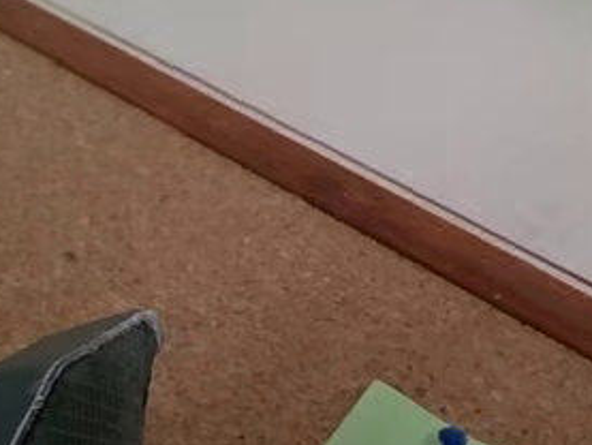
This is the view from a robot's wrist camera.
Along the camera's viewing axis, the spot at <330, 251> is 22.0cm out.
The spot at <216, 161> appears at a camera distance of 24.8cm.
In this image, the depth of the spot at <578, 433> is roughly 17.8cm.
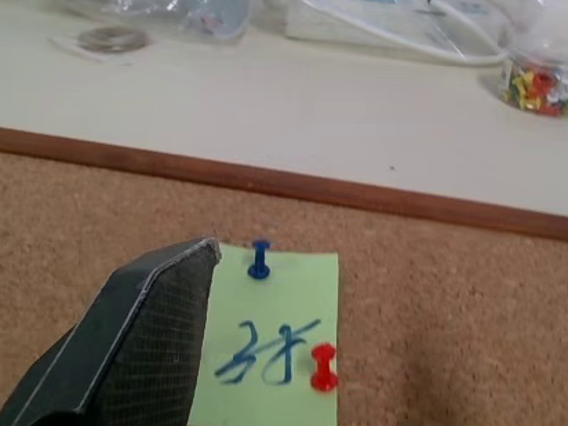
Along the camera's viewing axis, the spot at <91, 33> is 40.7cm out.
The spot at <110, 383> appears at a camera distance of 6.2cm.
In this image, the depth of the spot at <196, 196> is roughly 22.1cm.
